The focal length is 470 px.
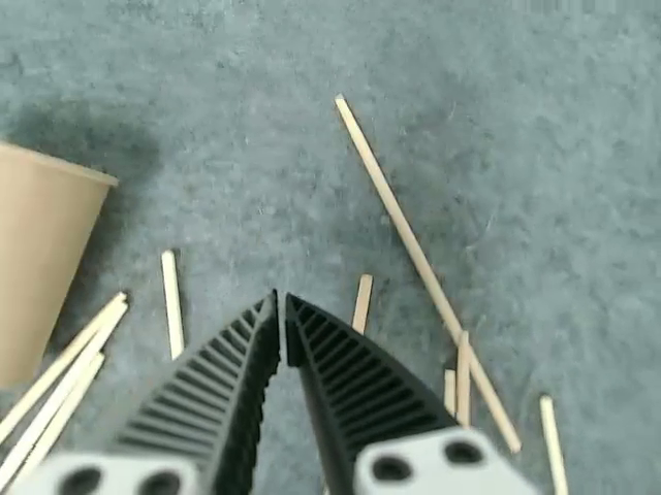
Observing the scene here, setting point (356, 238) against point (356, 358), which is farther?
point (356, 238)

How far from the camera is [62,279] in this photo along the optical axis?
0.190 meters

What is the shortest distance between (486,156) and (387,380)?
0.546 feet

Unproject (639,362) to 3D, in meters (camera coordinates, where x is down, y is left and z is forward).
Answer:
(0.057, -0.153, 0.226)

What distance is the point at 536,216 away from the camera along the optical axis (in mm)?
229

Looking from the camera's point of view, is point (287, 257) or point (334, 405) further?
point (287, 257)

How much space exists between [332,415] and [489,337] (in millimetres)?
157

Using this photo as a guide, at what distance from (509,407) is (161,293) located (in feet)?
0.559

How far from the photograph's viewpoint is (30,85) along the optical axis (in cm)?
21.2

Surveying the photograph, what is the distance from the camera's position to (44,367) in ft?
0.693

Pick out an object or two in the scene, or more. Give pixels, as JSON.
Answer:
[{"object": "paper cup", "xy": [41, 258]}]

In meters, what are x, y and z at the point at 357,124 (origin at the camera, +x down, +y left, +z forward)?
(-0.058, -0.017, 0.223)

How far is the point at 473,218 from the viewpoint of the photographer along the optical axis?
0.745 feet

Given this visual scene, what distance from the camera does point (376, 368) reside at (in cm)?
10.0

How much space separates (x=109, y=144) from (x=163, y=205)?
0.117 feet

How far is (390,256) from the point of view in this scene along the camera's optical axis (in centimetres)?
22.3

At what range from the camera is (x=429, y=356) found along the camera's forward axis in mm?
223
